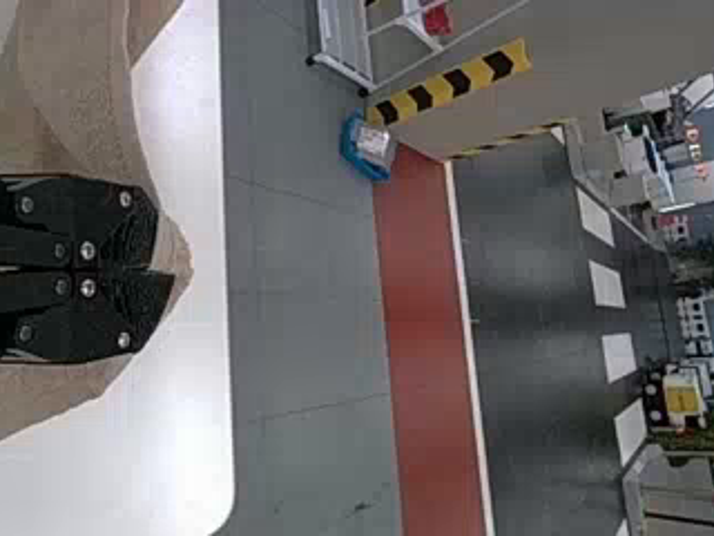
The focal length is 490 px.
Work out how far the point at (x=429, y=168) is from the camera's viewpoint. ~115.8 inches
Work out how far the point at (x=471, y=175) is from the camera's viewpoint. ~137.3 inches
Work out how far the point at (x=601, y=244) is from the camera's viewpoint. ~267.9 inches
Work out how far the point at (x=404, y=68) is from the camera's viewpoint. ~91.0 inches
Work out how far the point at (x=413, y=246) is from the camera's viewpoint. ~103.2 inches
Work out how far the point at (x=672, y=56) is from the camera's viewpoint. ~82.1 inches
